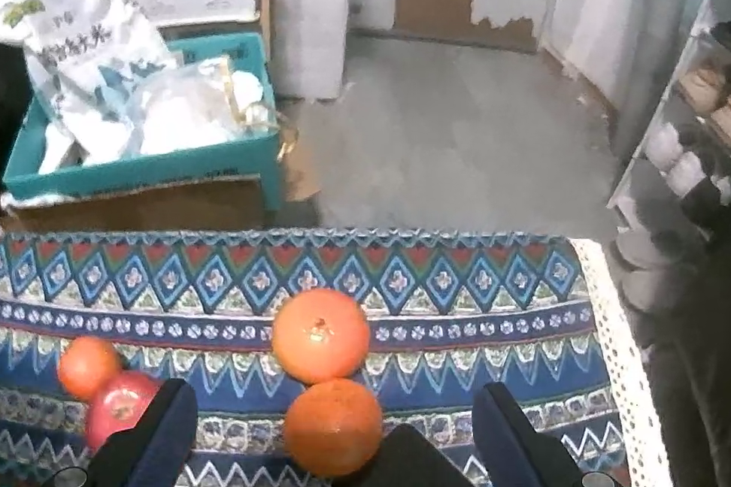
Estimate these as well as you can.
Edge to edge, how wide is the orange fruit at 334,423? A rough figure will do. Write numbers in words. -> six centimetres
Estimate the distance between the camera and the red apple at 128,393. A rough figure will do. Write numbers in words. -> twenty-six centimetres
